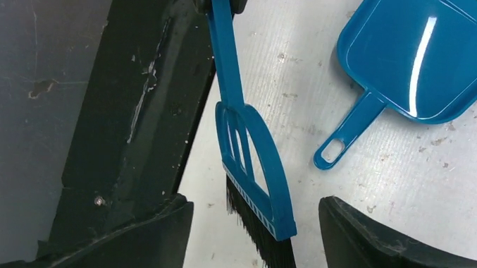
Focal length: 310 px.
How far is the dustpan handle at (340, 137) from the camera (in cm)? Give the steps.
Actual span ~ 7.6 cm
Opposite edges: (316, 166), (376, 97)
Span in pixels = sqrt((376 - 316)**2 + (166 - 97)**2) = 91 px
Depth = focal length * actual span / span in pixels = 310 * 7.6 / 91 = 25.9 cm
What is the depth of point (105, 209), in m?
0.33
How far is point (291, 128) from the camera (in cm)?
28.4
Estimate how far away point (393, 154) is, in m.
0.26
